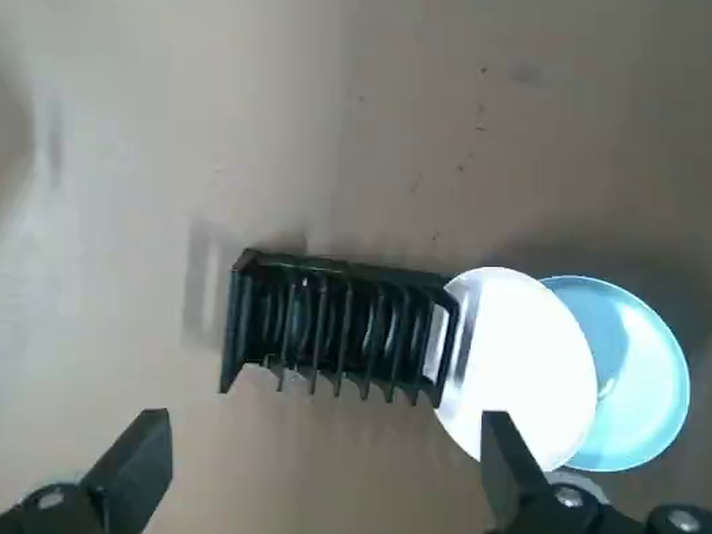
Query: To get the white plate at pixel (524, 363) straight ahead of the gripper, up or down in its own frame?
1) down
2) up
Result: 1
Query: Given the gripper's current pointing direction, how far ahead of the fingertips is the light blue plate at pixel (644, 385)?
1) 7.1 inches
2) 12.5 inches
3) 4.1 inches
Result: 2
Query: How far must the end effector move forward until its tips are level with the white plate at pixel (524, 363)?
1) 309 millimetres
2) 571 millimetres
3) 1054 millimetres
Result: 1
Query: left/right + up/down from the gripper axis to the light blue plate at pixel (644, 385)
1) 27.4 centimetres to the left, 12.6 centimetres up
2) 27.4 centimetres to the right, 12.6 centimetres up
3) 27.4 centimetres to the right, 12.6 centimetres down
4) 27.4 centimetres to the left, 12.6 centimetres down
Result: 3
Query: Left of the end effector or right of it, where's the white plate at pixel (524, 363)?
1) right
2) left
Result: 1
